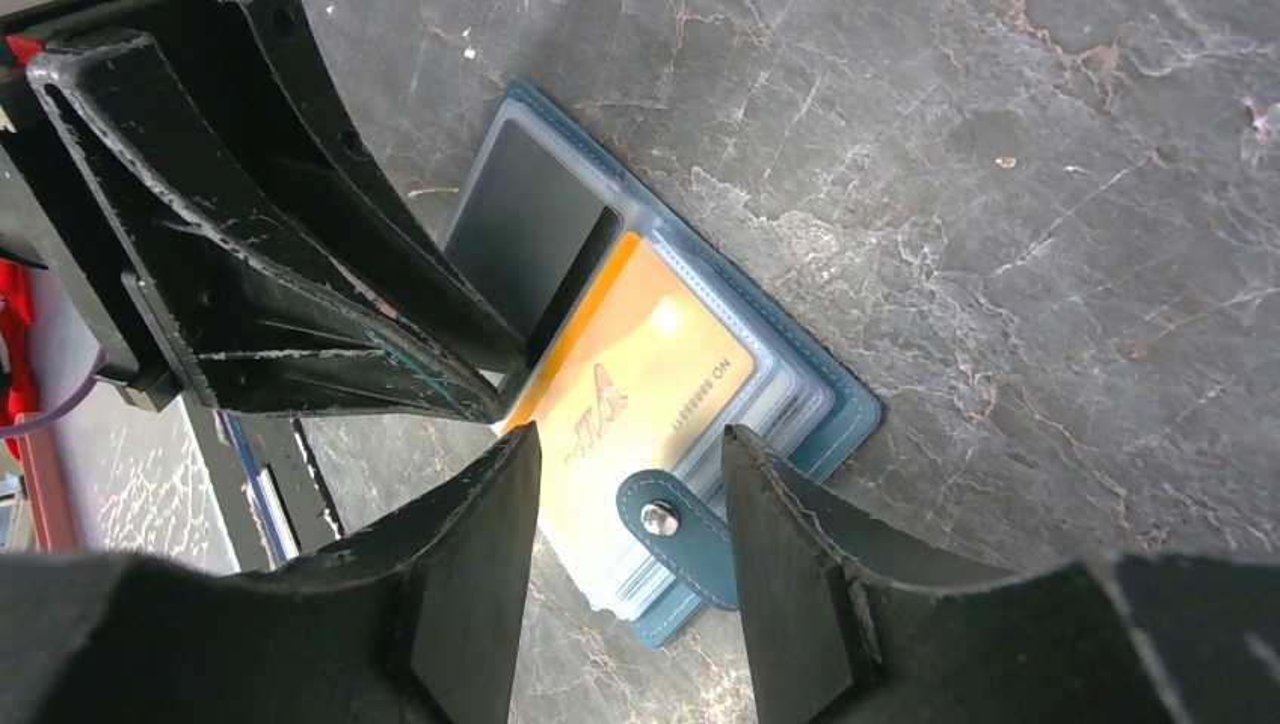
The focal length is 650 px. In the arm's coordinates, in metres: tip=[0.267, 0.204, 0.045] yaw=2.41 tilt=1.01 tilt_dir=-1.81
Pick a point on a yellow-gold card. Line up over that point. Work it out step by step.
Yellow-gold card: at (646, 368)
Going straight down, the gripper lands at: (682, 426)
Error right in the image ≈ -0.012 m
Error up in the image ≈ 0.015 m
Image right, in the arm's axes = (cos(yaw), sin(yaw)) = (cos(2.41), sin(2.41)) = (-0.744, 0.668)
Image up, in the arm's axes = (-sin(yaw), cos(yaw)) = (-0.668, -0.744)
Move = error right * image right + error up * image up = -0.012 * (-0.744, 0.668) + 0.015 * (-0.668, -0.744) = (-0.001, -0.019) m
Target = tip + move = (0.267, 0.204) + (-0.001, -0.019) = (0.266, 0.185) m
Distance to move = sqrt((-0.001)^2 + (-0.019)^2) = 0.019 m
Lined up before the move (within 0.02 m)? 0.019 < 0.02, so yes
